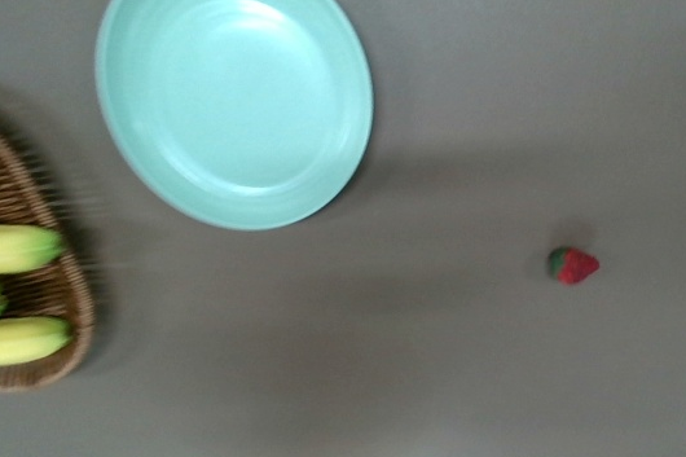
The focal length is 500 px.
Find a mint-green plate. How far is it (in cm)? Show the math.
Position in the image: (234, 82)
Edges: (100, 99), (372, 99)
Apparent span = 372 - 100 = 272 px
Physical span: about 19.9 cm
Depth = focal length * physical span / apparent span = 500 * 19.9 / 272 = 36.6 cm
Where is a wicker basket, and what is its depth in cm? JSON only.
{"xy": [13, 176], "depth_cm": 40.7}
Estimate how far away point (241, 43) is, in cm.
36.7
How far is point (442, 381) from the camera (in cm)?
49.2
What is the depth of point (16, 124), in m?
0.397
